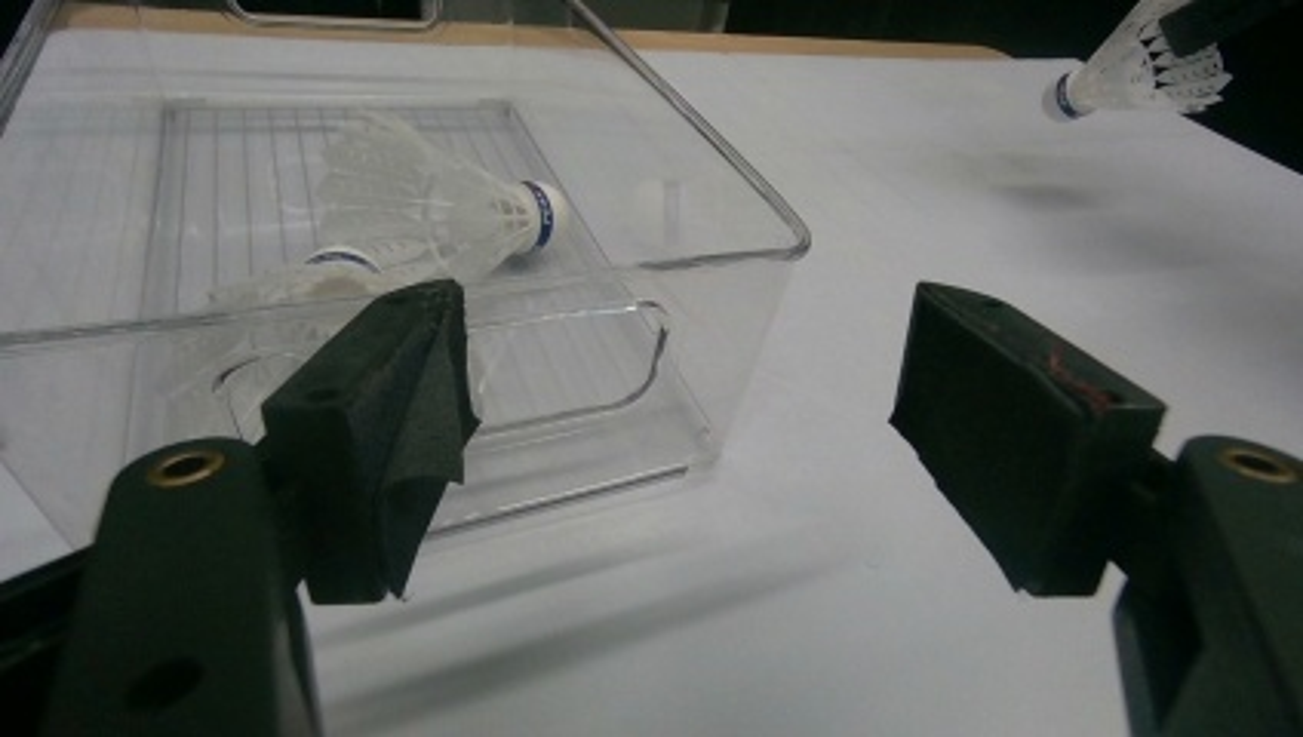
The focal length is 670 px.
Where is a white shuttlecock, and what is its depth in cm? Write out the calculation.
Position in the image: (404, 194)
Edges: (329, 172), (532, 251)
Size in the image = √((532 − 329)² + (251 − 172)²) = 218 px
Physical size ≈ 6.9 cm
Distance from the camera = focal length × physical size / size in the image = 670 × 6.9 / 218 = 21.2 cm
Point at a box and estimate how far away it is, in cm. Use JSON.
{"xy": [179, 109], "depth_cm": 29.3}
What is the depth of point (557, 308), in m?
0.13
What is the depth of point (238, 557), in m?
0.06
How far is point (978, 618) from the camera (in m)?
0.18
